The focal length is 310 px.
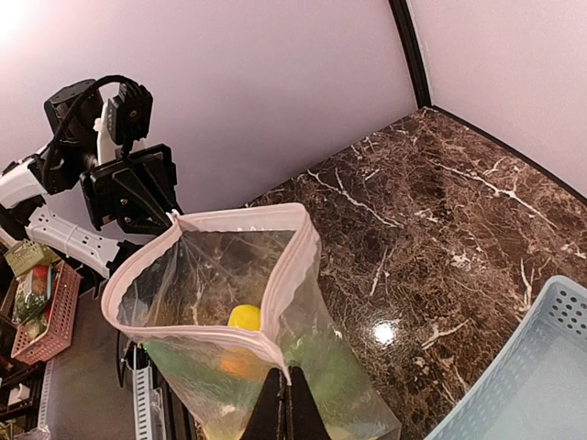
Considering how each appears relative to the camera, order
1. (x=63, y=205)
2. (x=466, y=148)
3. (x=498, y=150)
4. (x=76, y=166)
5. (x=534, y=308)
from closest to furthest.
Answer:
(x=534, y=308) → (x=76, y=166) → (x=498, y=150) → (x=466, y=148) → (x=63, y=205)

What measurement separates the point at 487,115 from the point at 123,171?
25.89 inches

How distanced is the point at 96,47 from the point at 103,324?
0.610m

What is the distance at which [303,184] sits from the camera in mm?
680

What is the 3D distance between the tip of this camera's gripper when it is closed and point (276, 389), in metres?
0.018

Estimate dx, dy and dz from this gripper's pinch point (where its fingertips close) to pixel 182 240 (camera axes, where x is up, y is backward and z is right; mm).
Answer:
(36, -142, -80)

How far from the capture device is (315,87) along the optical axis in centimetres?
65.5

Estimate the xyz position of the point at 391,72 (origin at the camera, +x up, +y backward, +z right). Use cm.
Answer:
(36.1, -68.3, 26.0)

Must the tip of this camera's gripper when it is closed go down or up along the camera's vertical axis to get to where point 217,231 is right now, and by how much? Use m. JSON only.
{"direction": "up", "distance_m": 0.044}

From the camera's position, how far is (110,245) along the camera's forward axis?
506 millimetres

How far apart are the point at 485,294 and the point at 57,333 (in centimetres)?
88.8

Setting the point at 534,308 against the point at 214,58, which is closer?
the point at 534,308

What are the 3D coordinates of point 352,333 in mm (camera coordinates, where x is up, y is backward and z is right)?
(-154, -405, 93)

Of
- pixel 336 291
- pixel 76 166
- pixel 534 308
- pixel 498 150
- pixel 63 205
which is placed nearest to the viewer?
pixel 534 308

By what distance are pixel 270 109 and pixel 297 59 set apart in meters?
0.127

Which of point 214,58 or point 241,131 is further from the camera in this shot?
point 241,131

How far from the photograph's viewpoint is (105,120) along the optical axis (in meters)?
0.236

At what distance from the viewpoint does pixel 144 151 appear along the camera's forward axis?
29.2cm

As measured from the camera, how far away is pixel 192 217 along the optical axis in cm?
24.0

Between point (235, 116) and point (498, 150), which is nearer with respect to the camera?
point (498, 150)

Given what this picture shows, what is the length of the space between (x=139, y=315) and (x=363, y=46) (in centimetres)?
70.0

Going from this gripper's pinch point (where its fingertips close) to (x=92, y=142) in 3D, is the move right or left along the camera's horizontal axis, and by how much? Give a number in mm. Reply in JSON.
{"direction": "left", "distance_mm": 212}

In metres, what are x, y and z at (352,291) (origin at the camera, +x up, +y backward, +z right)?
(-0.106, -0.449, 0.100)

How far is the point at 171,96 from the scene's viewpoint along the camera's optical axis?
1.892ft

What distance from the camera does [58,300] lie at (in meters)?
0.669

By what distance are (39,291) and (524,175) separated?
1.140m

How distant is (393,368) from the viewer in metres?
0.346
